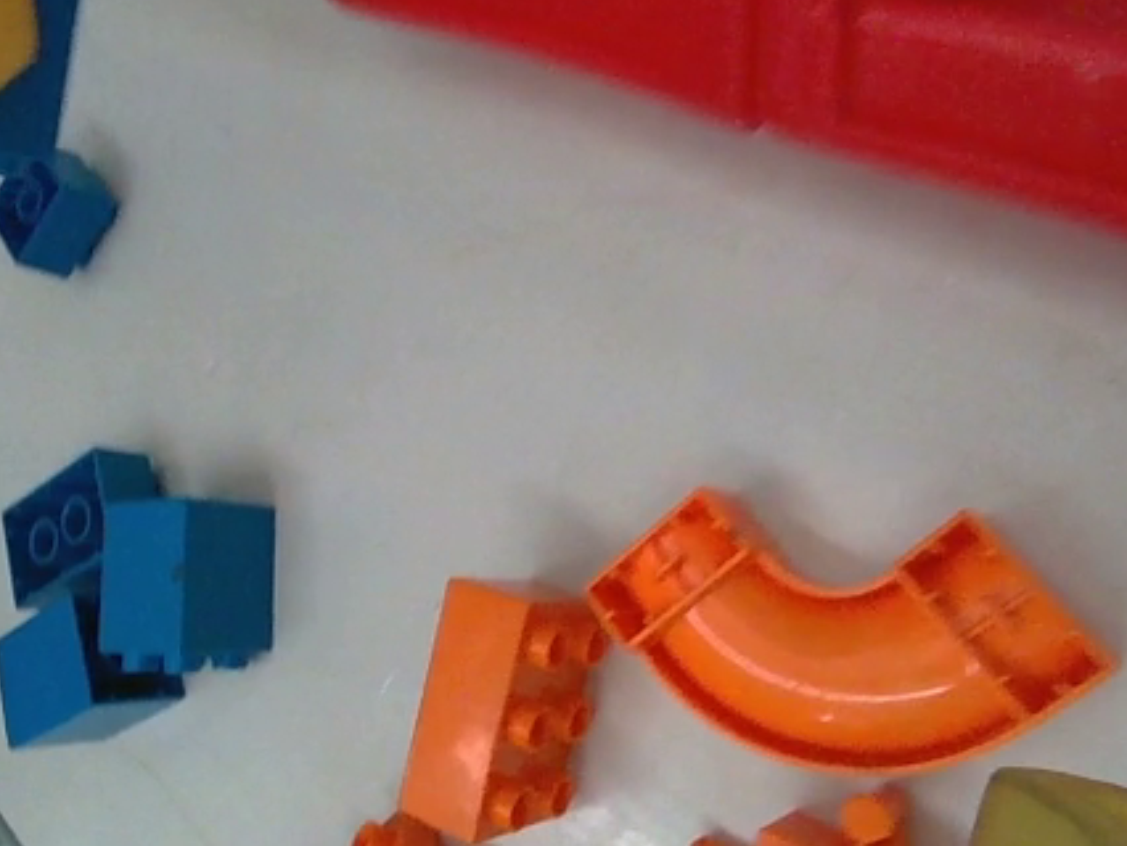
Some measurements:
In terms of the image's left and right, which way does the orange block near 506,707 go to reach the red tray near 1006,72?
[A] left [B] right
B
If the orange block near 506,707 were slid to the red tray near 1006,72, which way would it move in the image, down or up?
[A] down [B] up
B
